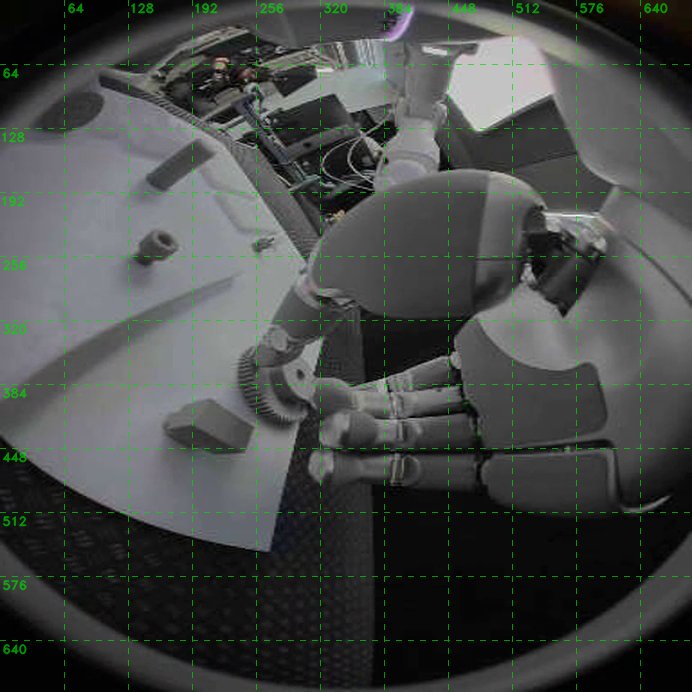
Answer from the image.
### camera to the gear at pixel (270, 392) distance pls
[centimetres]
11

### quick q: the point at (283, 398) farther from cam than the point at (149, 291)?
Yep.

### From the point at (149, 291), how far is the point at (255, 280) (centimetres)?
12

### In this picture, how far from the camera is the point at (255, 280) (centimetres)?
17

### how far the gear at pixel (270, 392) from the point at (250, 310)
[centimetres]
7

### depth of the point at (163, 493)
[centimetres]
5

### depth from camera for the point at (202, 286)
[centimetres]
10

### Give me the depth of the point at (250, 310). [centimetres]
15

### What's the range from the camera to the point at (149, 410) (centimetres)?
6

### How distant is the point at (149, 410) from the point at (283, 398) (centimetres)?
7

